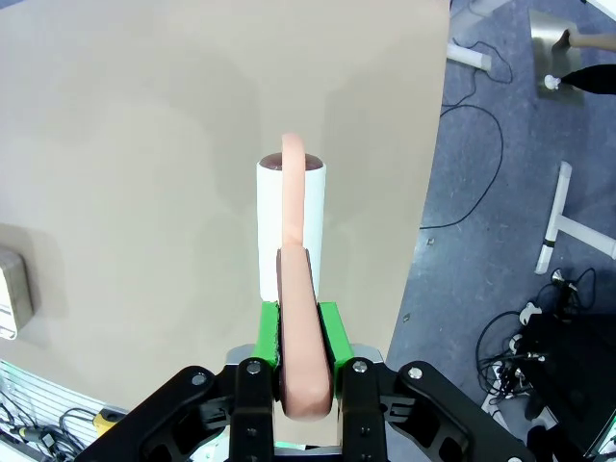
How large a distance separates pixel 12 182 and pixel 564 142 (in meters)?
1.648

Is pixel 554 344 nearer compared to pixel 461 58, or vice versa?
pixel 461 58

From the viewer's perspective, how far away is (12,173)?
13.75 inches

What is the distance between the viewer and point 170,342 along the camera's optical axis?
1.336 feet

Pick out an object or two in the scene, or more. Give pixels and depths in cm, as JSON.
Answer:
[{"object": "roll", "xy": [270, 227], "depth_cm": 20.8}]

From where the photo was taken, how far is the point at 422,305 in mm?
1286

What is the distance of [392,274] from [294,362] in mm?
279

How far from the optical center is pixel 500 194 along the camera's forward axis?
1169 mm

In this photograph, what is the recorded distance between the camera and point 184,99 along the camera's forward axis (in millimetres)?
330

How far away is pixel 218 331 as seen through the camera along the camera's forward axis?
401mm

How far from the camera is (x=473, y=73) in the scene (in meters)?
1.053

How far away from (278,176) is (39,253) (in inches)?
15.79

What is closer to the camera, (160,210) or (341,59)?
(341,59)

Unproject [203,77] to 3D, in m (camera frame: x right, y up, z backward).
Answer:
(-0.108, 0.164, -0.324)

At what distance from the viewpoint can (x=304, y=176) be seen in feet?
0.619

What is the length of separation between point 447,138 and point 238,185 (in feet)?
3.236

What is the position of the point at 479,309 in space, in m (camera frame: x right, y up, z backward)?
(0.696, -0.294, -1.292)
